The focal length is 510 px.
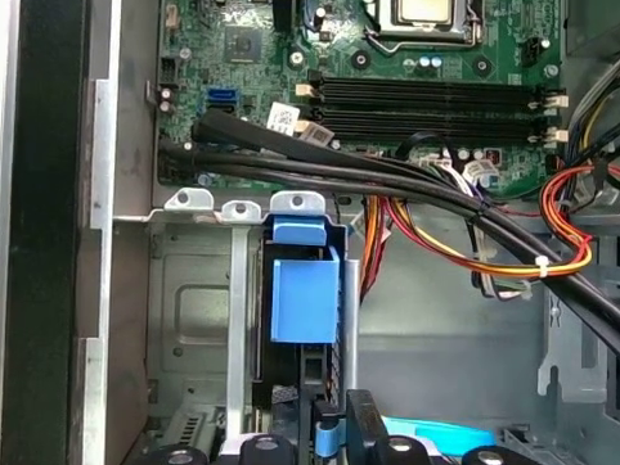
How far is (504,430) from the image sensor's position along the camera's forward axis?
31.9cm

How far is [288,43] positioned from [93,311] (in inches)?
8.37

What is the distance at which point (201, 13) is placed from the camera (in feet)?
0.96

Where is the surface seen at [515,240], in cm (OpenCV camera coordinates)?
(9.6, 0.4, 24.2)

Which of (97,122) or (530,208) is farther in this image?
(530,208)

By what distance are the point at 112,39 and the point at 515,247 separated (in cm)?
19.3

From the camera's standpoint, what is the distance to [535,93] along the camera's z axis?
30.3 cm

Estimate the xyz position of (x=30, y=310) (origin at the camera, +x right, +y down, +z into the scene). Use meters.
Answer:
(-0.078, 0.022, 0.139)

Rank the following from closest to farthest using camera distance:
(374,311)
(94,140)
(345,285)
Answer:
(94,140) → (345,285) → (374,311)

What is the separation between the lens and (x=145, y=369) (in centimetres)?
30.1

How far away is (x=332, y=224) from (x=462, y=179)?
12.9 centimetres

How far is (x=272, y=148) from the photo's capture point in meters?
0.23

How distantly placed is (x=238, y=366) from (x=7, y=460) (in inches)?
2.69

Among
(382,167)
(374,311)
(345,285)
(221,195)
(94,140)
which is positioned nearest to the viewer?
(94,140)

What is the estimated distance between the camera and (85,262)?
0.14 m

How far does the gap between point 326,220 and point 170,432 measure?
6.74 inches

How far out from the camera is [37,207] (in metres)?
0.14

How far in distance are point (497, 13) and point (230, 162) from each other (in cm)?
19.9

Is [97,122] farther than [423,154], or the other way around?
[423,154]

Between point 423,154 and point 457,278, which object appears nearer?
point 423,154

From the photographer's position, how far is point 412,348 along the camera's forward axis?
1.061 feet

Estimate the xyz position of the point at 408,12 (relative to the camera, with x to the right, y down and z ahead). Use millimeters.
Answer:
(59, -132, 301)

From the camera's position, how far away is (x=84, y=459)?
0.482 ft
